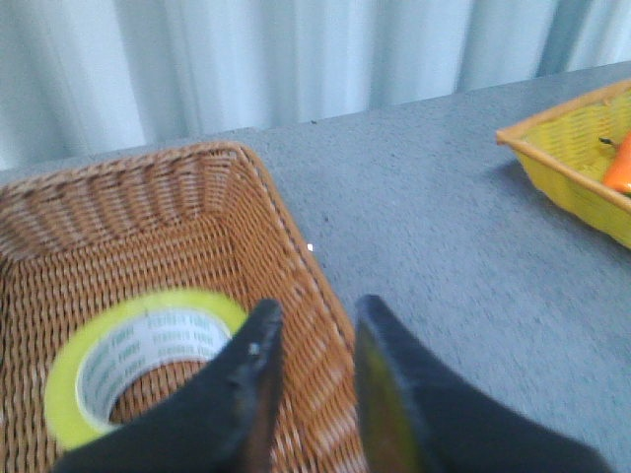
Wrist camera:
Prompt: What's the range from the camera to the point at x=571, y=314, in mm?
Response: Approximately 363mm

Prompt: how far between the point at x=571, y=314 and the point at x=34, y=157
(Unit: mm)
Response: Approximately 543mm

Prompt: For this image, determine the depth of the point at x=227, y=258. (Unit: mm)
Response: Approximately 388mm

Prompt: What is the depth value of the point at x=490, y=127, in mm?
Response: Approximately 579mm

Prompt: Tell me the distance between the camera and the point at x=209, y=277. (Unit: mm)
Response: Approximately 372mm

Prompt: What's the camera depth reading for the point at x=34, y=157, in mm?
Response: Approximately 535mm

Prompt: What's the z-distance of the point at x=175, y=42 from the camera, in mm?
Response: Approximately 525mm

